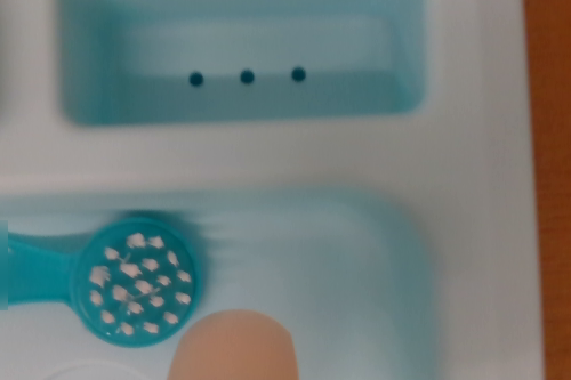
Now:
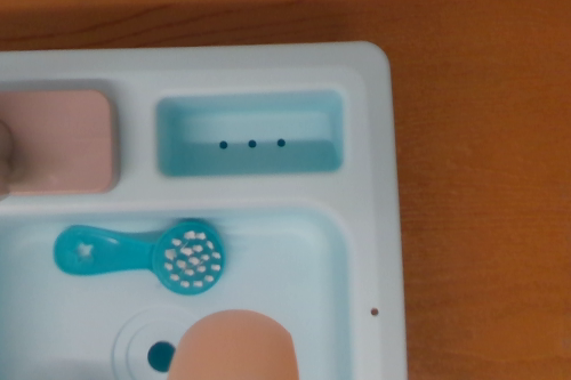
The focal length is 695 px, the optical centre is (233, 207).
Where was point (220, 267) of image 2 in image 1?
[191, 298]
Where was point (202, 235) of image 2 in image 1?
[158, 241]
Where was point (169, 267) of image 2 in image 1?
[99, 299]
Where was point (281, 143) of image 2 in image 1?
[299, 74]
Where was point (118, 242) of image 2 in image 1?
[14, 253]
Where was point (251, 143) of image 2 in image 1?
[246, 75]
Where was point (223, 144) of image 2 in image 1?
[195, 78]
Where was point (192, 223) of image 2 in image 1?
[141, 219]
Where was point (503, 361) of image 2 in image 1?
out of view
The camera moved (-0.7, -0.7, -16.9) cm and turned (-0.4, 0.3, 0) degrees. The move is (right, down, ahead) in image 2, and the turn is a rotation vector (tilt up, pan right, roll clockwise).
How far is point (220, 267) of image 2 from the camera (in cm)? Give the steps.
Same point in image 1: (191, 298)
Lens distortion: small
With the camera's turn undone = (191, 298) rotated by (0.4, -0.3, 0) degrees = (187, 293)
Disparity in x = 187 - 220 = -33 px
Pixels from centre = 187 - 233 = -46 px
Depth = (focal length * move right - pixels from centre * move ahead) / disparity = (695 * (-0.7) - (-46) * (-16.9)) / (-33) = (-486.5 - 777.4) / (-33) = -1263.9 / (-33) = 38.3 cm
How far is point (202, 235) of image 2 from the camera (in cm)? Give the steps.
Same point in image 1: (158, 241)
Lens distortion: small
With the camera's turn undone = (158, 241) rotated by (0.4, -0.3, 0) degrees = (154, 236)
Disparity in x = 154 - 202 = -48 px
Pixels from centre = 154 - 233 = -79 px
Depth = (focal length * move right - pixels from centre * move ahead) / disparity = (695 * (-0.7) - (-79) * (-16.9)) / (-48) = (-486.5 - 1335.1) / (-48) = -1821.6 / (-48) = 37.9 cm
